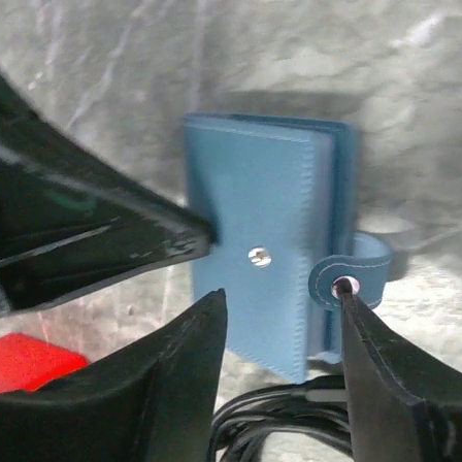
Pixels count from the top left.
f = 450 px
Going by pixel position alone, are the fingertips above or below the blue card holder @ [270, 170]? In the 2D image, the fingertips are below the blue card holder @ [270, 170].
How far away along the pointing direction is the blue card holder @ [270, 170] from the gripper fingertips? That'd be 1.8 inches.
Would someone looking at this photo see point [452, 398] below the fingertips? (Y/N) Y.
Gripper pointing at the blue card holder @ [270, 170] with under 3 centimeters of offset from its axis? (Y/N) Y.
